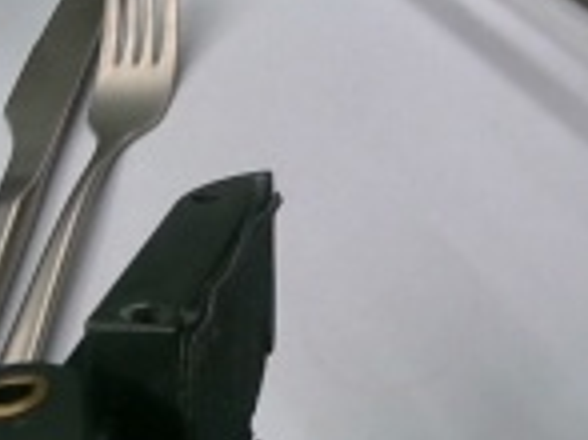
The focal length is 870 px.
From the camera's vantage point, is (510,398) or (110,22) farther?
(110,22)

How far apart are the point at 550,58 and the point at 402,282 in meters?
0.072

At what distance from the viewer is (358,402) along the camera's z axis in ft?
0.586

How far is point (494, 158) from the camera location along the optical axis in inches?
7.93

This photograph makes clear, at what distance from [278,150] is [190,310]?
0.489ft

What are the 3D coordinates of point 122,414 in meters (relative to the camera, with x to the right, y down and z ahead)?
(-0.014, 0.016, 0.073)

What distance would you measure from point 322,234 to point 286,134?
3.3cm

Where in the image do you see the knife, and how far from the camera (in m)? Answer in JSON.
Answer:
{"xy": [34, 138], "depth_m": 0.240}

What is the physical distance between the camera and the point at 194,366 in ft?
0.238

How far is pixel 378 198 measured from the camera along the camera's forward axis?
0.671 ft

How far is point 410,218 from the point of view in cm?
19.9

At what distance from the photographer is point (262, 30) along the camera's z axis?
0.810ft

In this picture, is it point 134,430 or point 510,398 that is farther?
point 510,398

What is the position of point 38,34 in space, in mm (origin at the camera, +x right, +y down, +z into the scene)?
(-76, -57, 271)

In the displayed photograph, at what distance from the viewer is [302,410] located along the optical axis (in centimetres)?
18.1

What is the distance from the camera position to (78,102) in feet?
0.806

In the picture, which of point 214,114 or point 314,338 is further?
point 214,114
